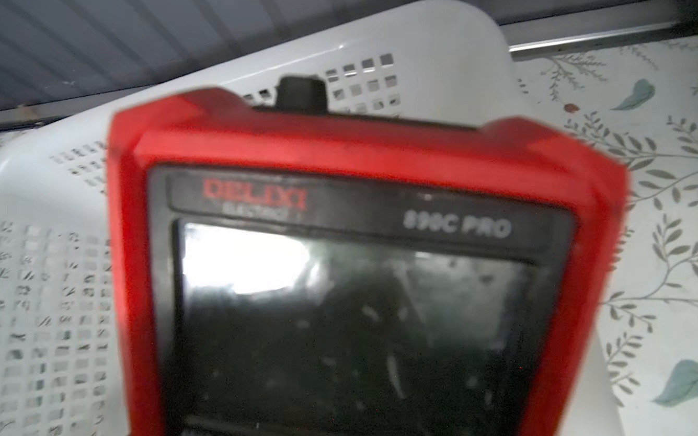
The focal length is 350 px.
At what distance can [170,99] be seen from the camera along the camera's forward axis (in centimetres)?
5.6

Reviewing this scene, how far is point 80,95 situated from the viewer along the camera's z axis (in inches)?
16.11

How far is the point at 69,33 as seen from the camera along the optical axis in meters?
0.32

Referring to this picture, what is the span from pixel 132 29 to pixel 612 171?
1.251 ft

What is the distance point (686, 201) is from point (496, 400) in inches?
9.95

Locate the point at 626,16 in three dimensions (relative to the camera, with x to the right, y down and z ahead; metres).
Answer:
(0.198, -0.133, 0.263)

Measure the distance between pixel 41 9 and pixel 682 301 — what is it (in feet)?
1.68

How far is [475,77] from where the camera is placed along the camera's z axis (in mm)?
177

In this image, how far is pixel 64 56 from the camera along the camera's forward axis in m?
0.35

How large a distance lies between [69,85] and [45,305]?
0.27 meters

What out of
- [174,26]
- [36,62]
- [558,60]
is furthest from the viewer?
[36,62]

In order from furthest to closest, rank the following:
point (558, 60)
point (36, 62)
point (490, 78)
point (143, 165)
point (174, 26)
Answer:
1. point (36, 62)
2. point (174, 26)
3. point (558, 60)
4. point (490, 78)
5. point (143, 165)

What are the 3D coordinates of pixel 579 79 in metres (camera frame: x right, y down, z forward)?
(0.164, -0.092, 0.261)

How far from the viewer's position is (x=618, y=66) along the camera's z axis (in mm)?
256

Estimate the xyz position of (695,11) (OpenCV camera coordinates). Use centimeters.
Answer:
(23.5, -13.0, 25.3)

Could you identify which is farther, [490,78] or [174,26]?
[174,26]

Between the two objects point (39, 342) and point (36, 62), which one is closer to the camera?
point (39, 342)

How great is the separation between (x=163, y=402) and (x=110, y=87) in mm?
442

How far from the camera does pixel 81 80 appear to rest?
382mm

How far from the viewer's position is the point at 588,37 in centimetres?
26.6

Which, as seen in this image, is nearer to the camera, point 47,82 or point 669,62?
point 669,62

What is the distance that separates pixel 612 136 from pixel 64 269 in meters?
0.40

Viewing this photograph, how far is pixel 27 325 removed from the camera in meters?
0.23
